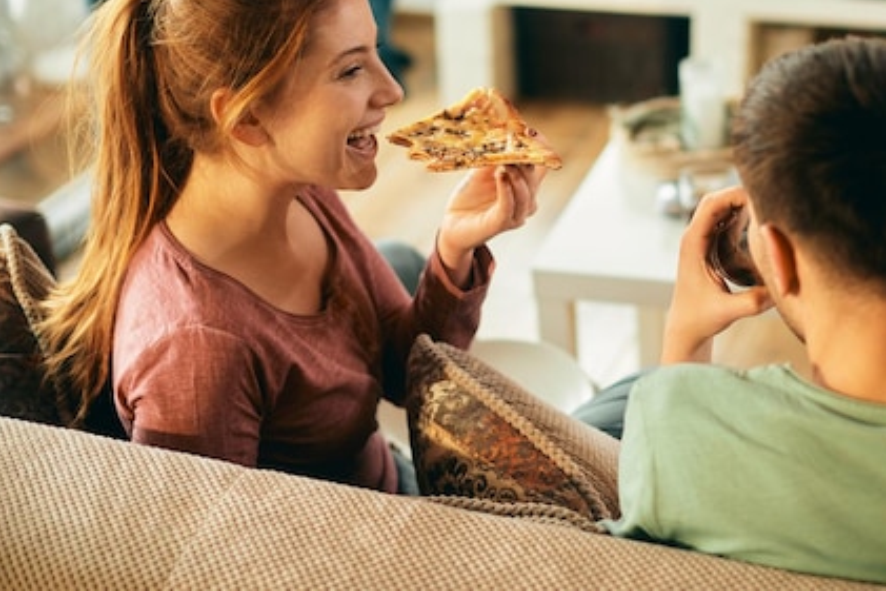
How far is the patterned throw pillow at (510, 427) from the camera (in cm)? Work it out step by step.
Edges: (405, 413), (618, 469)
True span ≈ 20.4 cm
Span in pixels = √((618 − 405)² + (469 − 413)²) = 220 px
Focal length ≈ 1560 px
Distance = focal length × true span / span in pixels = 1560 × 20.4 / 220 = 144.7 cm
